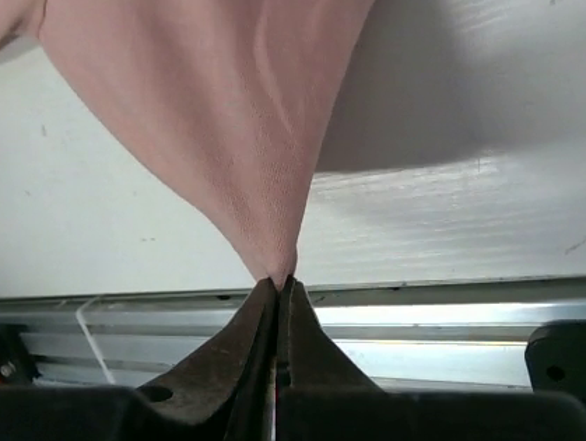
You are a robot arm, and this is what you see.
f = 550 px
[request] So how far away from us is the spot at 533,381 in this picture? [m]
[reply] roughly 0.203 m
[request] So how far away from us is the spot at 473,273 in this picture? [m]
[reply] roughly 0.209 m
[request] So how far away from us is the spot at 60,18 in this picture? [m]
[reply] roughly 0.251 m
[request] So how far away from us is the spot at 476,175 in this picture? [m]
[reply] roughly 0.193 m
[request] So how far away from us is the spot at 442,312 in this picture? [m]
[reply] roughly 0.222 m
